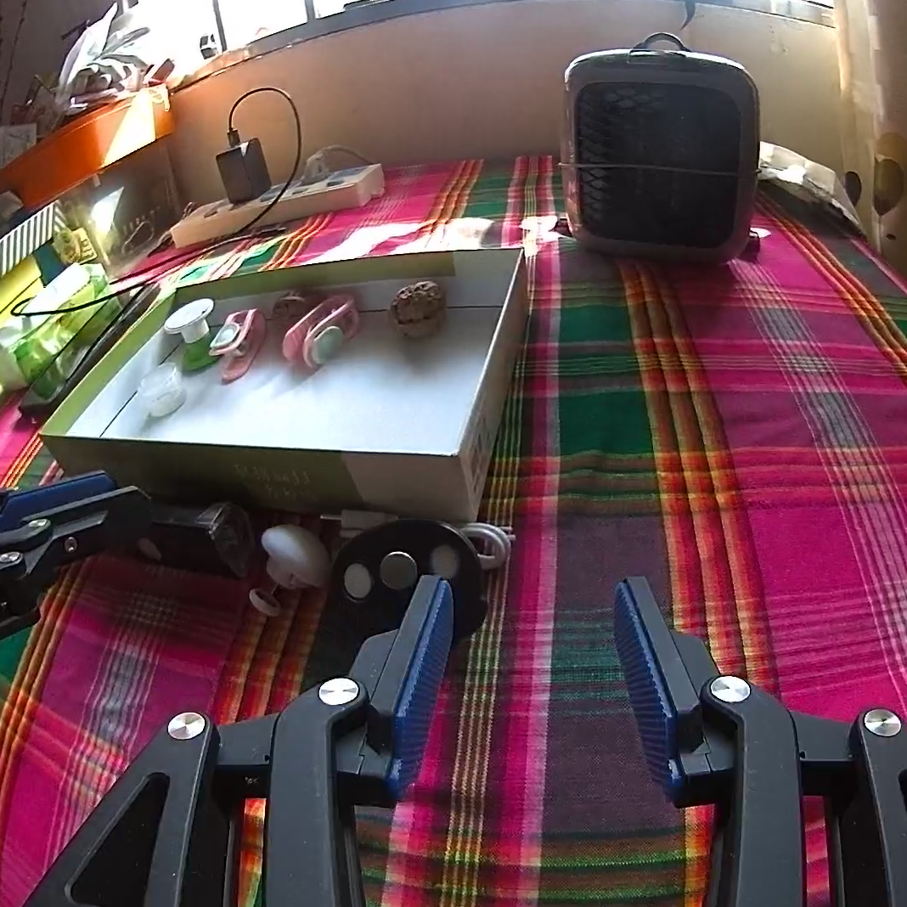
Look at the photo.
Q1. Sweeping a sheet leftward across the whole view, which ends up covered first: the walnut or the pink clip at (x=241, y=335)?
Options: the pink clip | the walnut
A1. the walnut

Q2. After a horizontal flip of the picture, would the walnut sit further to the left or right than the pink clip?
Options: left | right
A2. left

